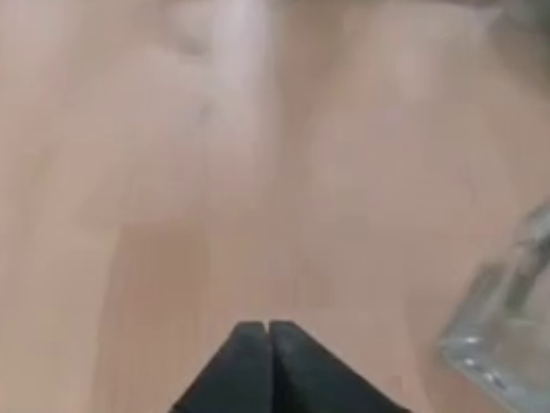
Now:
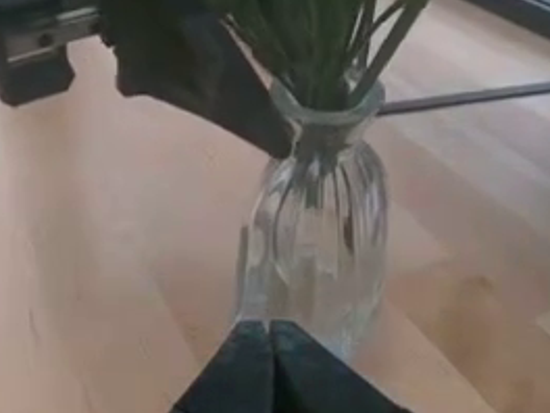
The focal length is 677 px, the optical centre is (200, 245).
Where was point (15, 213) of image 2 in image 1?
[284, 181]
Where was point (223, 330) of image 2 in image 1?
[450, 352]
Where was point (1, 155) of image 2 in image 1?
[281, 123]
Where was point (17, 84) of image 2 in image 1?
moved
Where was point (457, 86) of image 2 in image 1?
out of view
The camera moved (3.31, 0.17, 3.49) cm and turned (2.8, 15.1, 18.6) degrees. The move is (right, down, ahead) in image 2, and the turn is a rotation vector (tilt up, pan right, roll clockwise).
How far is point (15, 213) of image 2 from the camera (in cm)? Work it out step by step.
Same point in image 1: (284, 181)
Lens distortion: small
With the camera's turn undone = (284, 181) rotated by (-2.8, -15.1, -18.6) degrees = (88, 219)
Disparity in x = 88 - 15 = 73 px
Pixels from centre = 88 - 200 = -112 px
Depth = (focal length · move right - pixels from centre · move ahead) / disparity = (677 · 3.31 - (-112) · 3.49) / 73 = (2240.87 - (-390.88)) / 73 = 2631.75 / 73 = 36.1 cm
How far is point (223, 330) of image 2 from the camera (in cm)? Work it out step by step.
Same point in image 1: (450, 352)
Lens distortion: small
With the camera's turn undone = (450, 352) rotated by (-2.8, -15.1, -18.6) degrees = (289, 325)
Disparity in x = 289 - 223 = 66 px
Pixels from centre = 289 - 200 = 89 px
Depth = (focal length · move right - pixels from centre · move ahead) / disparity = (677 · 3.31 - 89 · 3.49) / 66 = (2240.87 - 310.61) / 66 = 1930.26 / 66 = 29.2 cm
